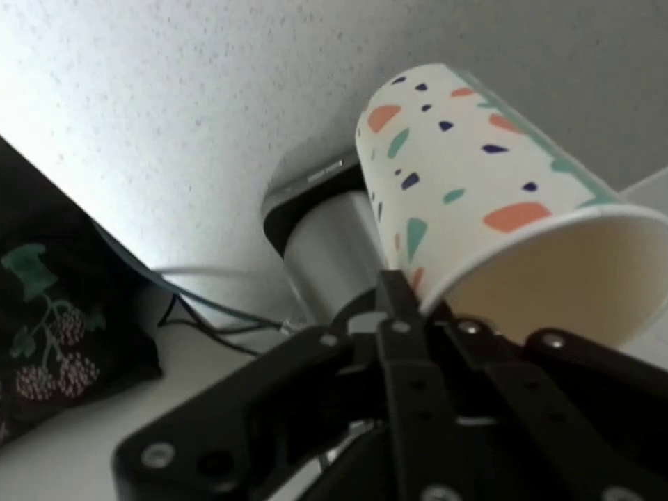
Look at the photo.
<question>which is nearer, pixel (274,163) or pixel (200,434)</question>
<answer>Pixel (200,434)</answer>
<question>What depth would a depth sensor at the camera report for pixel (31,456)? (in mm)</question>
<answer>837 millimeters</answer>
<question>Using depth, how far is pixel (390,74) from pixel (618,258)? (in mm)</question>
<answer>365 millimeters</answer>
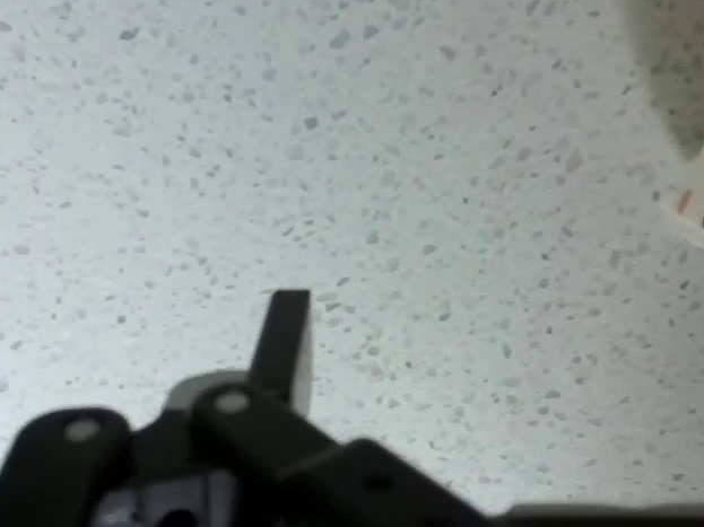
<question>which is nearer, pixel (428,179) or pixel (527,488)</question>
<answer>Pixel (428,179)</answer>
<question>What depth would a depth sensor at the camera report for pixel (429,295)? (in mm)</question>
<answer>245 millimeters</answer>
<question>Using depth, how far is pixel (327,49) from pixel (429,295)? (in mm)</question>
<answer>78 millimeters</answer>
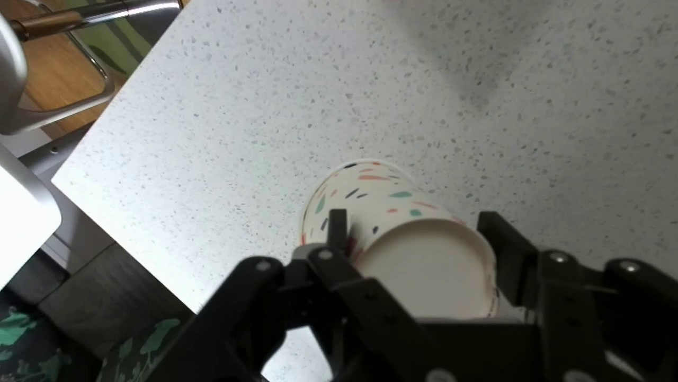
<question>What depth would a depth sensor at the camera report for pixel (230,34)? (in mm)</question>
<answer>274 millimeters</answer>
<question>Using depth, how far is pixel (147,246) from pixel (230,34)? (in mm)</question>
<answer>285 millimeters</answer>
